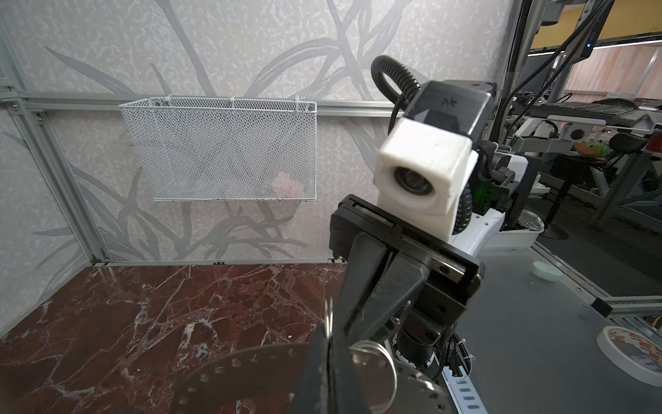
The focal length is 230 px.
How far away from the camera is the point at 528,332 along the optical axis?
0.475 metres

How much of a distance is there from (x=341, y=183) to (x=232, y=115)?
0.976 ft

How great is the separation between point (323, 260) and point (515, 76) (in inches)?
23.58

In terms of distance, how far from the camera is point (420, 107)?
9.6 centimetres

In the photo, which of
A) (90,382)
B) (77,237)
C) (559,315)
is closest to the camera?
(90,382)

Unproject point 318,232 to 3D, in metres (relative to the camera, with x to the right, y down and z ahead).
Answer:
(-0.036, 0.074, 0.686)

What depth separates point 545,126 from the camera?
58.3 cm

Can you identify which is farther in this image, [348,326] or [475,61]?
[475,61]

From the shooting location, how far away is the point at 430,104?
9.5 cm

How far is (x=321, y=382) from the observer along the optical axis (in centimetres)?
6.5

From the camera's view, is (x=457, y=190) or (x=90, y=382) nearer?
(x=457, y=190)

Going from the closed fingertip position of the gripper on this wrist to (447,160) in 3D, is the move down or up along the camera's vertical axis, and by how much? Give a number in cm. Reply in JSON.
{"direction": "up", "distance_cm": 6.6}

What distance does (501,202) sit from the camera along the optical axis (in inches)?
9.30

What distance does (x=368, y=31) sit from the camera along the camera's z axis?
48.0 centimetres

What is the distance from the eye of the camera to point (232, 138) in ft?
1.717

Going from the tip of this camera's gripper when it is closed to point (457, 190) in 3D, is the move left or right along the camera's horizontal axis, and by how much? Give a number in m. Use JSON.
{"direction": "right", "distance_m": 0.052}

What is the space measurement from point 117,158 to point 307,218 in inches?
18.84

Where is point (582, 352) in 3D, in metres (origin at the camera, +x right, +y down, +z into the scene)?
(0.482, 0.262, 0.443)

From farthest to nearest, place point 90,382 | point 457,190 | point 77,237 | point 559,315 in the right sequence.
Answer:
point 77,237, point 559,315, point 90,382, point 457,190

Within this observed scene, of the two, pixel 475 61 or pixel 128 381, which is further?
pixel 475 61

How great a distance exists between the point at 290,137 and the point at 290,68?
5.29 inches

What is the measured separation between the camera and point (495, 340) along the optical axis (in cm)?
45.7

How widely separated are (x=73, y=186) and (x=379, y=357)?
795 mm

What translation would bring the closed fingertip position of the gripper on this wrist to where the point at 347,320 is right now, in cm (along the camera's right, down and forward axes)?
(1.0, 0.8, 3.3)

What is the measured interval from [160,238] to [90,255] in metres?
0.169

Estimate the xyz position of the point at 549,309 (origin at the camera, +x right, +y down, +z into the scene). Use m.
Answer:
(0.495, 0.219, 0.522)

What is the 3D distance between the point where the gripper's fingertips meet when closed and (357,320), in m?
0.034
